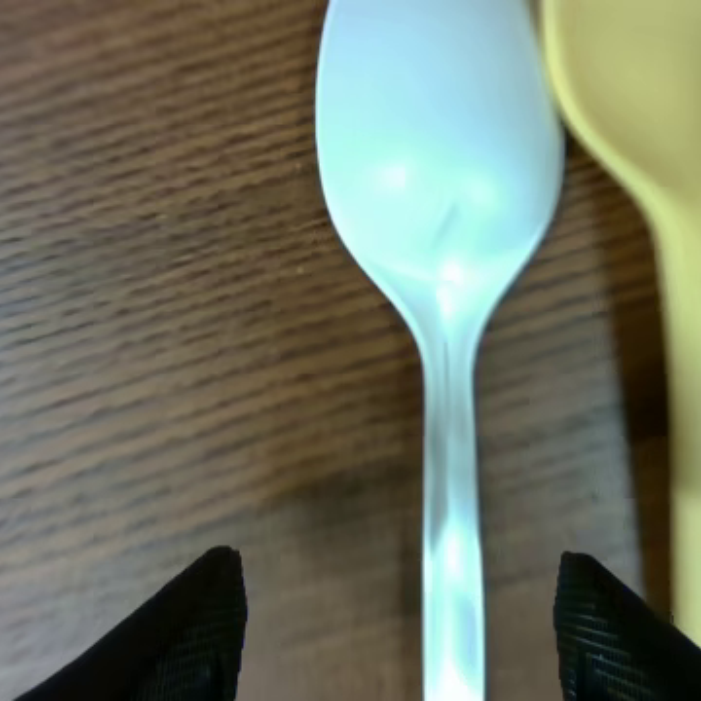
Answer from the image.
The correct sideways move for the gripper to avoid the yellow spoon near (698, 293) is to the left.
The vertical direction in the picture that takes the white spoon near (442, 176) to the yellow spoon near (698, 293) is down.
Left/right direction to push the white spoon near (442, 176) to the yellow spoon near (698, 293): right.
